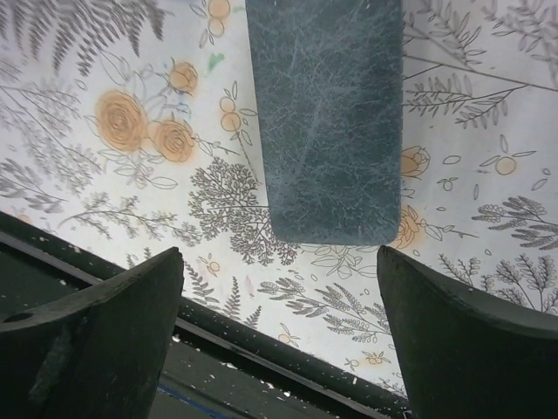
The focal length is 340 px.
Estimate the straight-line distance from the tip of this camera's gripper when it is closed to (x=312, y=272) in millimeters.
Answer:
81

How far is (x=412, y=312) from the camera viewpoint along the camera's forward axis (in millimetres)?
109

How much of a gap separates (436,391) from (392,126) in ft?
0.339

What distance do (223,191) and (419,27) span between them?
142 mm

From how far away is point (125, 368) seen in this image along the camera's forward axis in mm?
95

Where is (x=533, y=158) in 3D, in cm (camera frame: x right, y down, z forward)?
(12.5, -2.7, 16.8)

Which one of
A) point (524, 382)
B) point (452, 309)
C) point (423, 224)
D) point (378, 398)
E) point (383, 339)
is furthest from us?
point (378, 398)

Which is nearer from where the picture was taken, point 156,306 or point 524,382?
point 524,382

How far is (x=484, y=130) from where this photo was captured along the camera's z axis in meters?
0.170

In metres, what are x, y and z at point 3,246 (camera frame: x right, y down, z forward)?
(-0.249, 0.030, 0.302)

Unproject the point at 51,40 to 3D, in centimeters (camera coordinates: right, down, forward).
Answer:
(-15.0, -11.3, 22.0)

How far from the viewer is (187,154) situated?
22.1cm

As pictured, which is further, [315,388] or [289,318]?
[315,388]

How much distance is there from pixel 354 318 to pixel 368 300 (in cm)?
1.7

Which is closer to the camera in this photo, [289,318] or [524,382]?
[524,382]

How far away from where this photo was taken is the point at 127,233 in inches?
10.12

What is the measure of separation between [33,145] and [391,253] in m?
0.268

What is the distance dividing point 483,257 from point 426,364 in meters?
0.118

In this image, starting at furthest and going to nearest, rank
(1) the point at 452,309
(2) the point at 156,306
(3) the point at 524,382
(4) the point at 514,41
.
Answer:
(4) the point at 514,41 → (2) the point at 156,306 → (1) the point at 452,309 → (3) the point at 524,382

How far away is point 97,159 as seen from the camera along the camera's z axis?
242 millimetres

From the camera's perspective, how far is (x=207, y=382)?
0.287 meters

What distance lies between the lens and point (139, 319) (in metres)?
0.104

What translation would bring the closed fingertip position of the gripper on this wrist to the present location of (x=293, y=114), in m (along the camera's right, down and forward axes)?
(0.007, -0.065, 0.010)

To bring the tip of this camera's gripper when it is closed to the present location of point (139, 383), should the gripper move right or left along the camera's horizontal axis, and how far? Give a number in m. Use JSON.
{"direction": "left", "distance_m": 0.042}

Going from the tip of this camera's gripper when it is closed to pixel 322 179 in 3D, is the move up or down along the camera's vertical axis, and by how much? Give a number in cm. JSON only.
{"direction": "up", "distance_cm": 3.6}

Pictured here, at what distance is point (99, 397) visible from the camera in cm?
8.2
